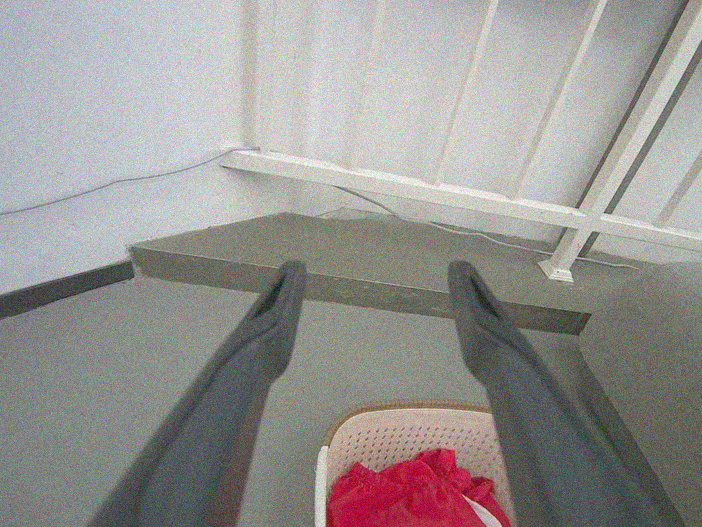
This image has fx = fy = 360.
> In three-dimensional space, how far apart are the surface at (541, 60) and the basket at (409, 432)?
roughly 89 centimeters
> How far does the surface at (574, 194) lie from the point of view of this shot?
About 102 centimeters.
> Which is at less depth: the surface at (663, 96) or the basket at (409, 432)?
Going with the basket at (409, 432).
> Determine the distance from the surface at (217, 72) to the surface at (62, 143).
Just about 28 centimeters.
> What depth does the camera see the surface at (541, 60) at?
83 centimeters from the camera.
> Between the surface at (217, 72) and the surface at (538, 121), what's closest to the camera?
the surface at (217, 72)
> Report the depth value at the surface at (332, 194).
That's 101 centimeters.
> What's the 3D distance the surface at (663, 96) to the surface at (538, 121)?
About 29 centimeters, straight-line.
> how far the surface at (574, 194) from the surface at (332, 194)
It comes to 72 centimeters.
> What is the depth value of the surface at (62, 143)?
About 55 centimeters.
